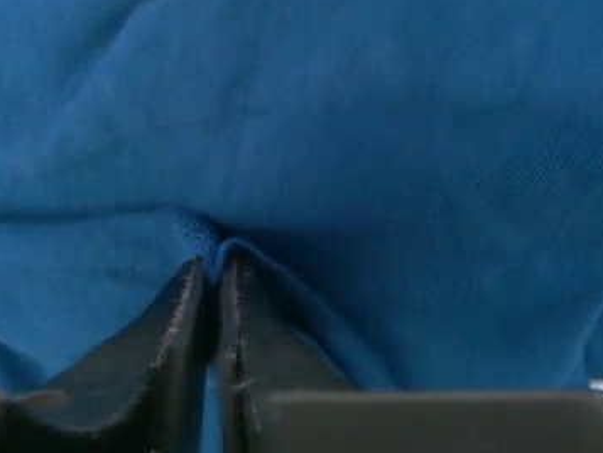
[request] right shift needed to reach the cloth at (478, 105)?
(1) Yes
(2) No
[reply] 1
